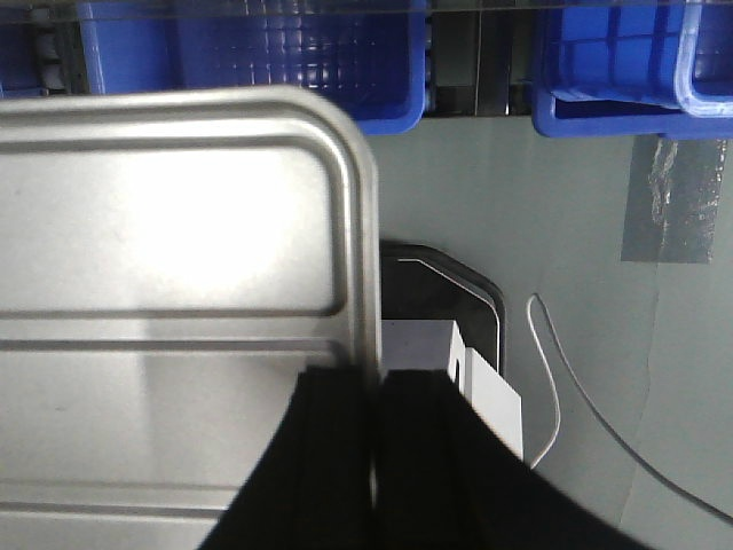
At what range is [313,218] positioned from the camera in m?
0.120

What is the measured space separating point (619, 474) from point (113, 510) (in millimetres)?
1263

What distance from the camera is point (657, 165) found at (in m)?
0.964

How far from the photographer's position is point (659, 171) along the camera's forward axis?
0.964 m

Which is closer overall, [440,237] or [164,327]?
[164,327]

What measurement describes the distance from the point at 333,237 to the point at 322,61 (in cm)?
70.1

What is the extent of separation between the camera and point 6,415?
0.145 metres

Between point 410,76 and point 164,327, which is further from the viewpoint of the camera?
point 410,76

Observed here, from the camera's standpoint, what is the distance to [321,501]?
79 millimetres

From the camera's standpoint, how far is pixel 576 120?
586 mm

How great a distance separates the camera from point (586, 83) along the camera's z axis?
0.505 metres

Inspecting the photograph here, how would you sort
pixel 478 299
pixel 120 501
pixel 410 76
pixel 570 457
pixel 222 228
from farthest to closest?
pixel 570 457
pixel 478 299
pixel 410 76
pixel 120 501
pixel 222 228

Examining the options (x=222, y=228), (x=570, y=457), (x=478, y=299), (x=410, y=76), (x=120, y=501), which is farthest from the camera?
(x=570, y=457)

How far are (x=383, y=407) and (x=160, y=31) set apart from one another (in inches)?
29.64

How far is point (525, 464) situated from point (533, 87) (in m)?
0.587

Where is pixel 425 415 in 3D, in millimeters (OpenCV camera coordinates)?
(10, 29, 101)

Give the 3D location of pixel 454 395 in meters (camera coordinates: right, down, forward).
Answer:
(0.016, 0.026, 0.106)

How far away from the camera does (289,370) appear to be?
13.3 centimetres

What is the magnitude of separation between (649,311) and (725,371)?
154mm

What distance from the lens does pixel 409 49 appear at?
24.14 inches

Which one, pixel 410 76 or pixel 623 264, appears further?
pixel 623 264

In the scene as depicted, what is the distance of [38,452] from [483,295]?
0.762 metres

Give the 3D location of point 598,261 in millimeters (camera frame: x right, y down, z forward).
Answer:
(400, 12, 979)
